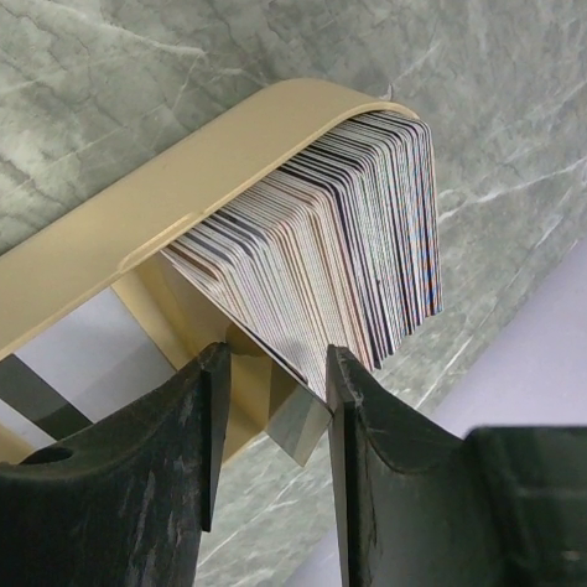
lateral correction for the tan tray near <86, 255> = left
